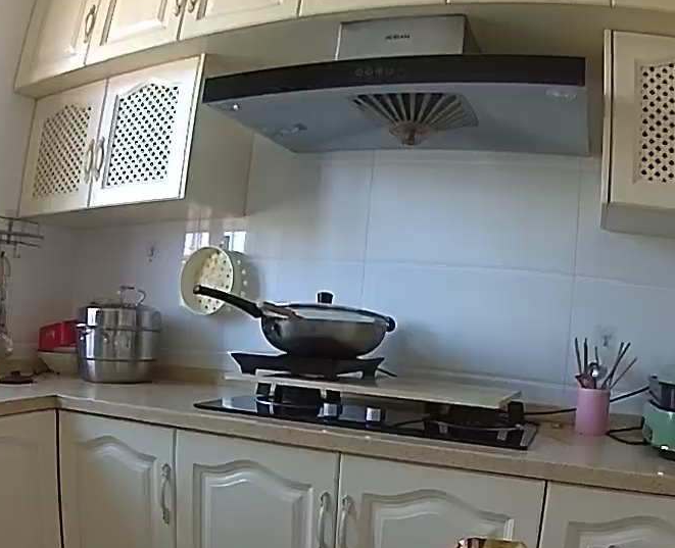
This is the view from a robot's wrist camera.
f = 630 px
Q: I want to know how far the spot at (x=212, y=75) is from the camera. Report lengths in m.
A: ~1.78 m
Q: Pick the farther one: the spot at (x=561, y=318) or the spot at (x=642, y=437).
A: the spot at (x=561, y=318)
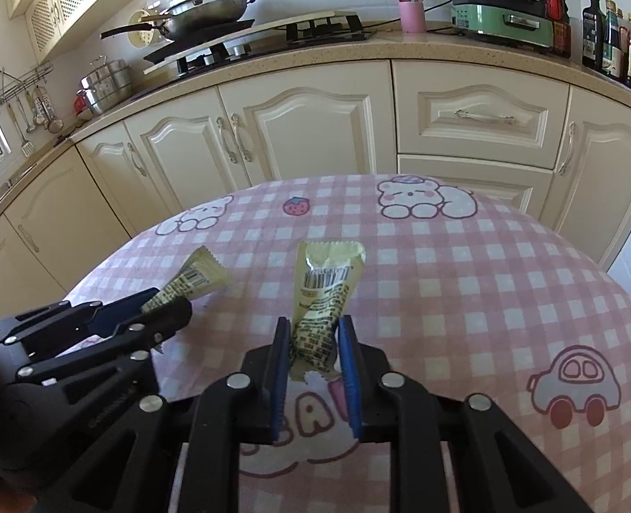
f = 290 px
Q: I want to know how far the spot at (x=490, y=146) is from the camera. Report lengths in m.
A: ~0.51 m
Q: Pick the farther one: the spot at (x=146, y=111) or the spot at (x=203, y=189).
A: the spot at (x=203, y=189)
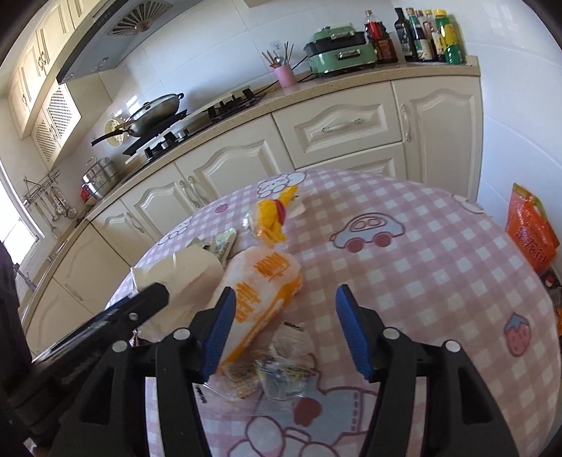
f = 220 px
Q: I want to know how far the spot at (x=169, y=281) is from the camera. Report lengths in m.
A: ~0.15 m
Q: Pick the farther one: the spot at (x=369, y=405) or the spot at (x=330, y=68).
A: the spot at (x=330, y=68)
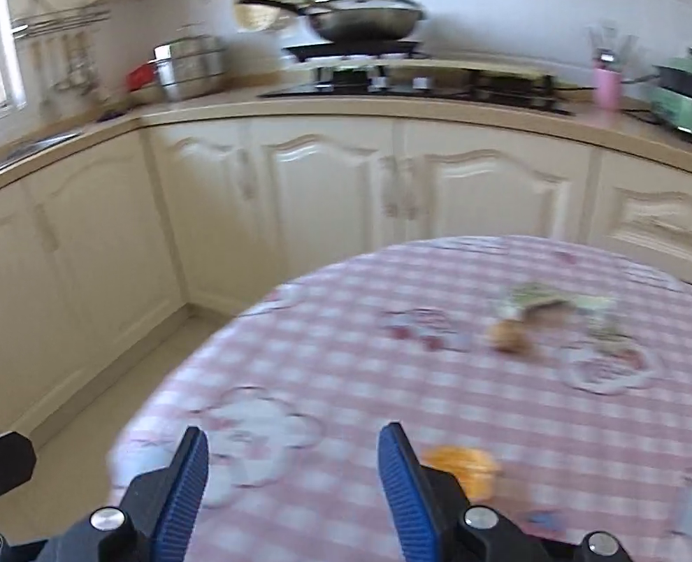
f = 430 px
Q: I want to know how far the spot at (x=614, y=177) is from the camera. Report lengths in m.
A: ~0.69 m
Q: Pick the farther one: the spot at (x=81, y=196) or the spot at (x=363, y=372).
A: the spot at (x=81, y=196)
